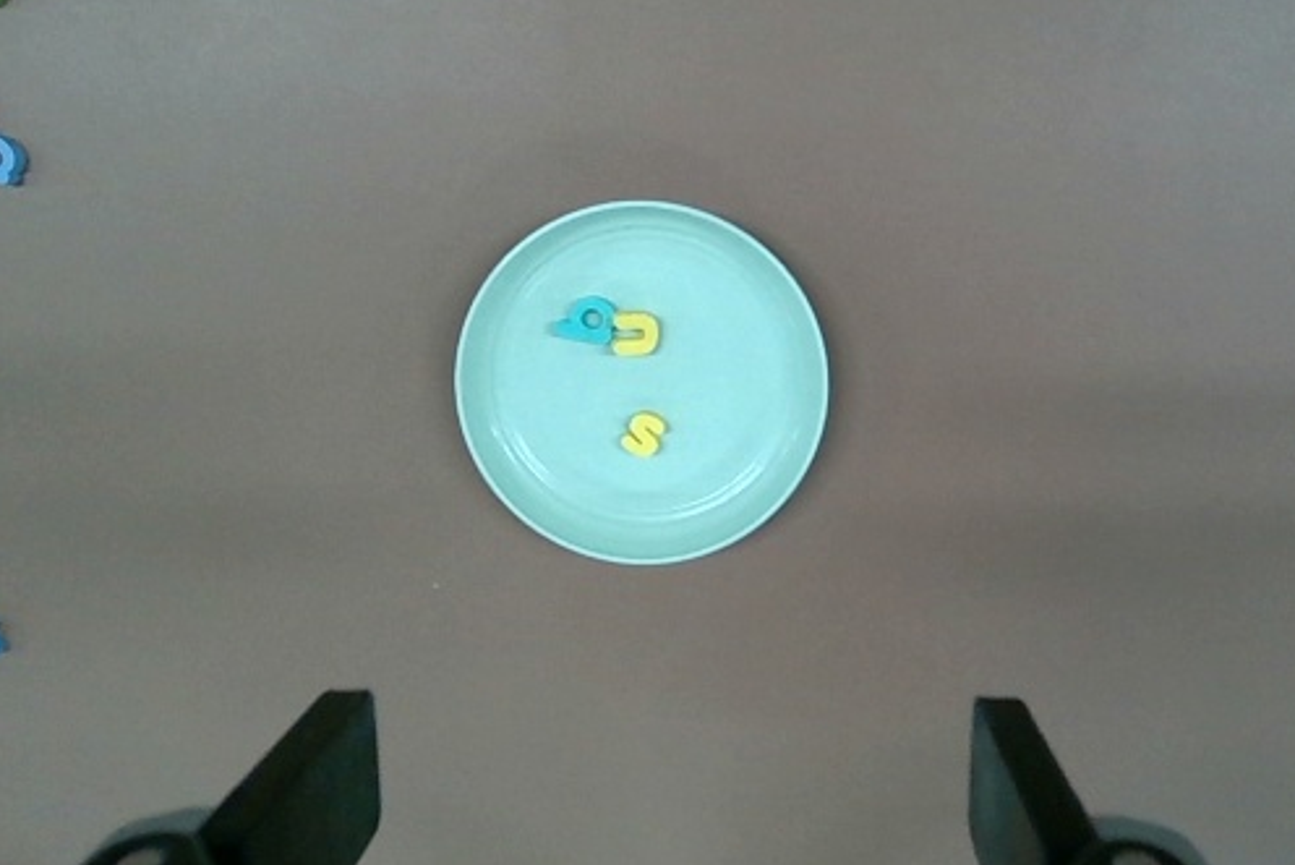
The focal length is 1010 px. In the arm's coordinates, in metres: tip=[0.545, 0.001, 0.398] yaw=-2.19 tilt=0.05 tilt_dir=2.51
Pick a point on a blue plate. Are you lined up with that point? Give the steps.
Blue plate: at (734, 385)
Spot straight below the gripper: (723, 339)
Gap right in the picture ≈ 0.006 m
Gap up in the picture ≈ -0.025 m
Picture right, in the arm's axes = (cos(yaw), sin(yaw)) = (cos(-2.19), sin(-2.19)) = (-0.580, -0.814)
Picture up, in the arm's axes = (-sin(yaw), cos(yaw)) = (0.814, -0.580)
Move = gap right * picture right + gap up * picture up = 0.006 * (-0.580, -0.814) + (-0.025) * (0.814, -0.580) = (-0.024, 0.010) m
New position = tip + move = (0.545, 0.001) + (-0.024, 0.010) = (0.521, 0.011) m
Distance to move = sqrt((-0.024)^2 + 0.010^2) = 0.026 m
Lined up (within 0.02 m)? 0.026 >= 0.02, so no
